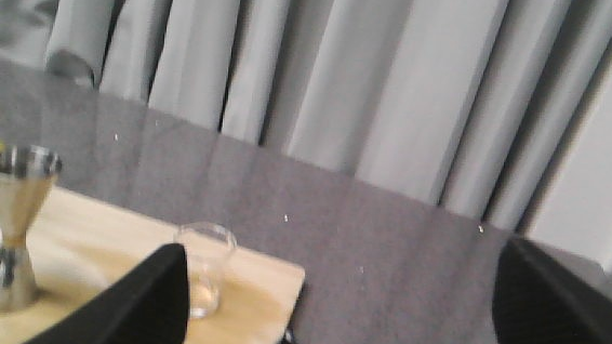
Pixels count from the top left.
The jigger — left of the gripper or not? (Y/N)
=> Y
Going 11 cm along the direction the fingers point: short of the jigger still? (Y/N)
=> Y
